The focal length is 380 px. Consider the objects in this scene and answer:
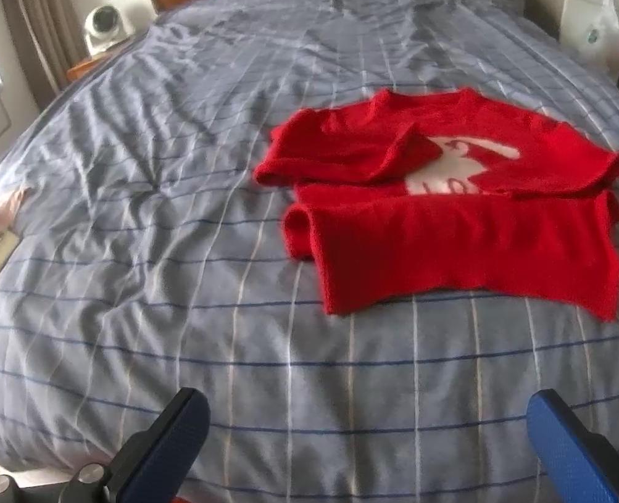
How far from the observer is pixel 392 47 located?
735 mm

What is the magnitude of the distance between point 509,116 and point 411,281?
1.161ft

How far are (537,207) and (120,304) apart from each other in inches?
16.53

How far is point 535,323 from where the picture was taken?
0.264 metres

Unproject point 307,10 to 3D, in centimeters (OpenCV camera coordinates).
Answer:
(-3.9, -83.1, 112.6)

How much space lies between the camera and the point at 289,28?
96.5 centimetres

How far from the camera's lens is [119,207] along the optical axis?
1.464ft

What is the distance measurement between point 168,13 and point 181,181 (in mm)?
1545

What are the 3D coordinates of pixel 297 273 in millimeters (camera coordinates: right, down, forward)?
(-11, 19, 330)

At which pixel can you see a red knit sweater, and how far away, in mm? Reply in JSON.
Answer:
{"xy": [450, 196], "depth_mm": 337}

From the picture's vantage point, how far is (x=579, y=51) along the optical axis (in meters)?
1.221

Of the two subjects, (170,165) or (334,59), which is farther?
(334,59)

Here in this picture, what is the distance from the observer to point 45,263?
402 mm

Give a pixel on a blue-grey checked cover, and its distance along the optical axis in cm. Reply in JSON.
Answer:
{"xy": [185, 184], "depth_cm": 45.8}

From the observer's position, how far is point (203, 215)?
40.3 centimetres

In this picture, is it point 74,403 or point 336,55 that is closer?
point 74,403

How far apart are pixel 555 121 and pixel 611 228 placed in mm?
236

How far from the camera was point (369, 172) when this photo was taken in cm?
39.7
